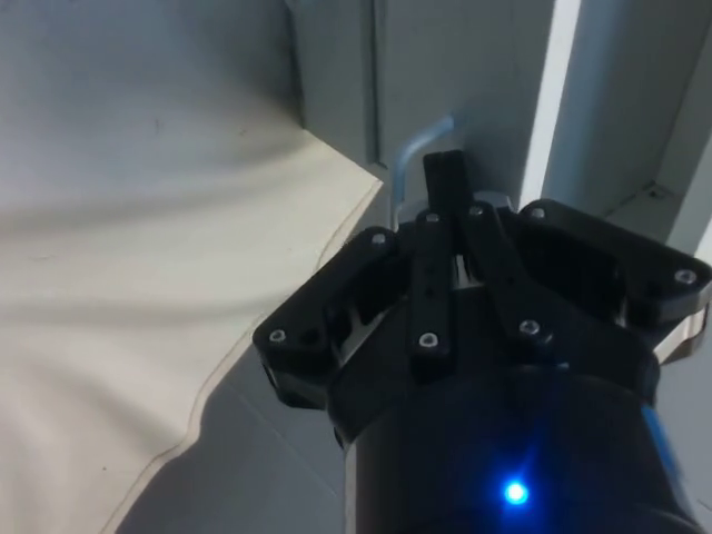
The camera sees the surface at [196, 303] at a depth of 622 mm.
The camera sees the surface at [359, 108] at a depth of 499 mm.
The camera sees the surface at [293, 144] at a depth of 597 mm.
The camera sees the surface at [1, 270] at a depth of 469 mm.
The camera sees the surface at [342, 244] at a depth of 732 mm.
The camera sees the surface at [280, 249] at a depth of 663 mm.
